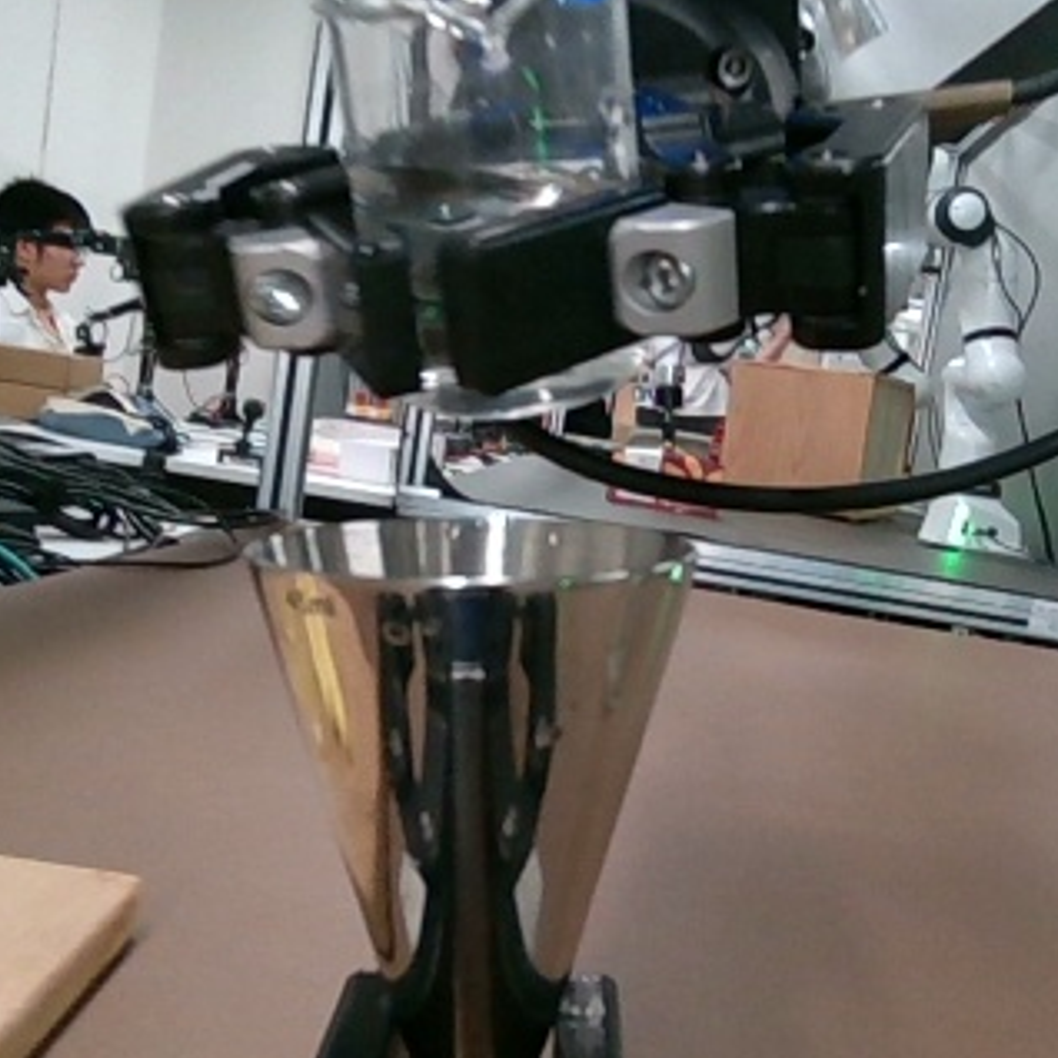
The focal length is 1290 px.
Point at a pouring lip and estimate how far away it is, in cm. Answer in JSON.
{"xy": [487, 550], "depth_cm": 14.3}
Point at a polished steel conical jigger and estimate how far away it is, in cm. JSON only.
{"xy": [470, 663], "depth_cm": 11.1}
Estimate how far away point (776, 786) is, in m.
0.680
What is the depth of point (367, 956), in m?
0.408
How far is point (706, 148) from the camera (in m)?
0.230
